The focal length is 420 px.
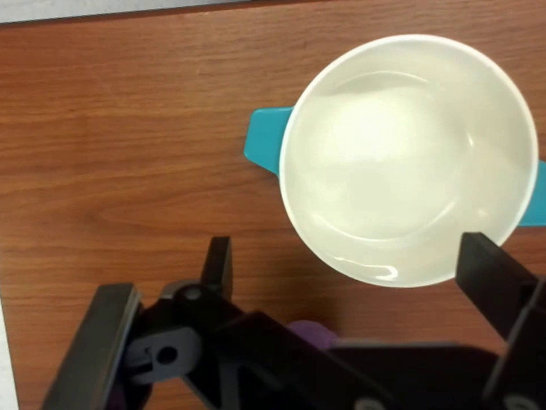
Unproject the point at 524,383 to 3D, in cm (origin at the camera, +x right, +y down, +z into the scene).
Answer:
(4.5, 3.2, 7.4)

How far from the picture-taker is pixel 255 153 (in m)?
0.23

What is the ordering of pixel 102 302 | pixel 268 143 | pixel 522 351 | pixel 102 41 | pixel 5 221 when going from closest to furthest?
pixel 522 351, pixel 102 302, pixel 268 143, pixel 102 41, pixel 5 221

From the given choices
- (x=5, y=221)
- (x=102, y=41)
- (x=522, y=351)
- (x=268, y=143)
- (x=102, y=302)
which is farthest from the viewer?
(x=5, y=221)

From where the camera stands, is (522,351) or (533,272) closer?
(522,351)

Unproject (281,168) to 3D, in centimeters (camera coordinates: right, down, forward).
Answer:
(0.5, -2.0, 22.4)

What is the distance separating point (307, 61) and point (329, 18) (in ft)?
0.09

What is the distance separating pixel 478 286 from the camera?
0.15 metres

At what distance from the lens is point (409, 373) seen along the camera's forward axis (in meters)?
0.09

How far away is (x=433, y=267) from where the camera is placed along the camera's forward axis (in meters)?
0.25

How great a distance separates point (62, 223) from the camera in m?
0.30

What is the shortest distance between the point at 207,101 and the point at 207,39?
3.9 cm

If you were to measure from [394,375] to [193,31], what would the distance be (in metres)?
0.25

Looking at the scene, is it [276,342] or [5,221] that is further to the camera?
[5,221]

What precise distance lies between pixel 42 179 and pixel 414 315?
0.918 ft

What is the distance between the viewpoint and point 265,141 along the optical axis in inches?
9.07

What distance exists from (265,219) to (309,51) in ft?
0.38

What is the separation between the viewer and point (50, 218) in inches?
11.71

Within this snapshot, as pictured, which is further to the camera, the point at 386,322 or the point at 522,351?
the point at 386,322

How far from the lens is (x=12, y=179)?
293 millimetres

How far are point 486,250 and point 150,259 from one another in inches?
8.91

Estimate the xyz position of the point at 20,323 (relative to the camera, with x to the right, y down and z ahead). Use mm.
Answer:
(-189, 89, 311)

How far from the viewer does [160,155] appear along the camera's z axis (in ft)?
0.94
